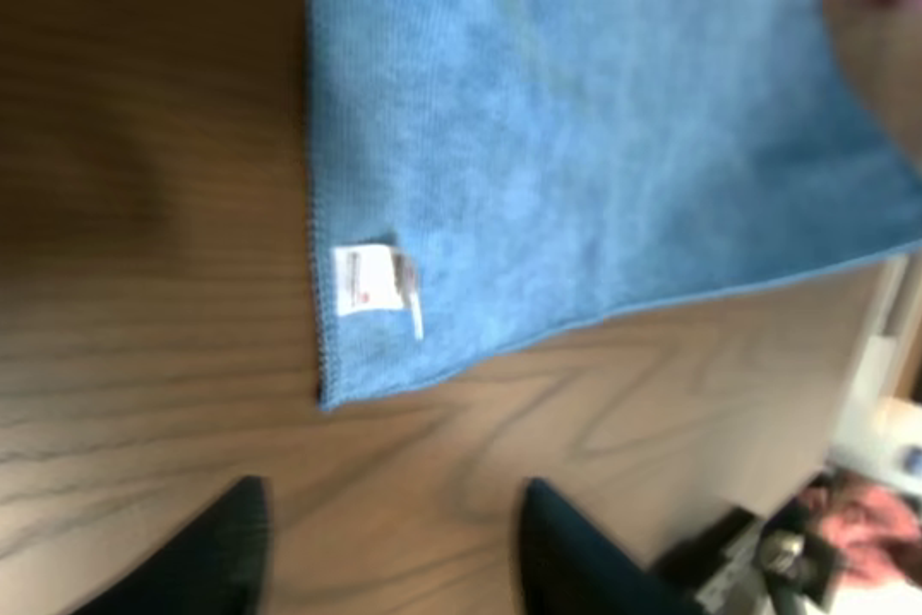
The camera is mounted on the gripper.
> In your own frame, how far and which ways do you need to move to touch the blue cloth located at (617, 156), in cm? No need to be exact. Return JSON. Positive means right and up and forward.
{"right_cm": 10, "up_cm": 3, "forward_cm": 17}
